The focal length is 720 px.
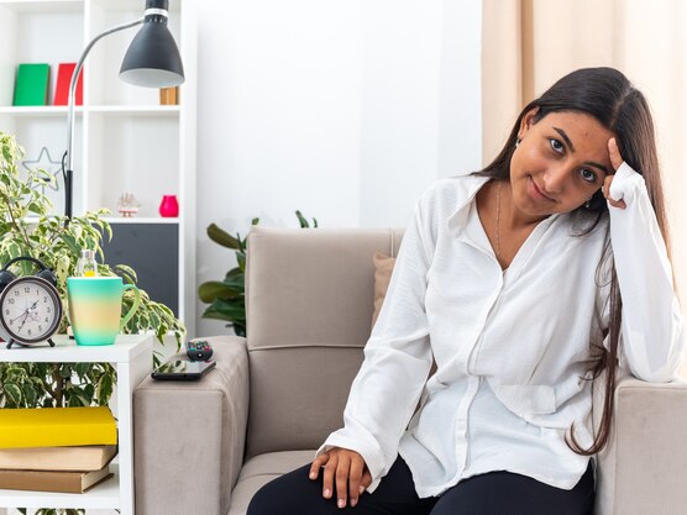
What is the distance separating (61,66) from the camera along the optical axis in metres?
3.07

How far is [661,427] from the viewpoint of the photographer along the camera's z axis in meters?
1.12

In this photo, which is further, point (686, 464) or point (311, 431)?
point (311, 431)

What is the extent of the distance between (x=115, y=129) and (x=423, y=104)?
1.32 meters

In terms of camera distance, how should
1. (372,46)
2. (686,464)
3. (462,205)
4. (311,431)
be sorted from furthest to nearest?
(372,46), (311,431), (462,205), (686,464)

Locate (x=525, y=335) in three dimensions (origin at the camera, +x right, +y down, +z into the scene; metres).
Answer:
(0.31, 0.13, 1.24)

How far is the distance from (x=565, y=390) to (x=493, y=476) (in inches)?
8.8

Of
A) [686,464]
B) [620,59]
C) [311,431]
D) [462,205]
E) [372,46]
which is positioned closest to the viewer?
[686,464]

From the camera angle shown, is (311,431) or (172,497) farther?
(311,431)

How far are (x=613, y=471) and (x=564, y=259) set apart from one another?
36cm

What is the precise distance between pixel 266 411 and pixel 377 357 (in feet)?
1.60

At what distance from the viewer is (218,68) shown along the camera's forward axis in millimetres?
3095

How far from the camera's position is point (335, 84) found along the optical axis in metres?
3.07

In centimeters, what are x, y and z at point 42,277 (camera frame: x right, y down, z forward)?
(-58, 4, 140)

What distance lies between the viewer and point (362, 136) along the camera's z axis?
121 inches

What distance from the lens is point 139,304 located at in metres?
1.61

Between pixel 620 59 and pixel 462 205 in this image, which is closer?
pixel 462 205

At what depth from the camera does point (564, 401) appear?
4.10 ft

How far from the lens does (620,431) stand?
3.71 ft

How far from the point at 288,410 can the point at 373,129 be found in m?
1.65

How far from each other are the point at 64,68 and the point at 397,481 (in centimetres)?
254

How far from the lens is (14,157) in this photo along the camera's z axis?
4.90 feet

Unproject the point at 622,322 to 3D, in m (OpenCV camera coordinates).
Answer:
(0.48, 0.11, 1.23)
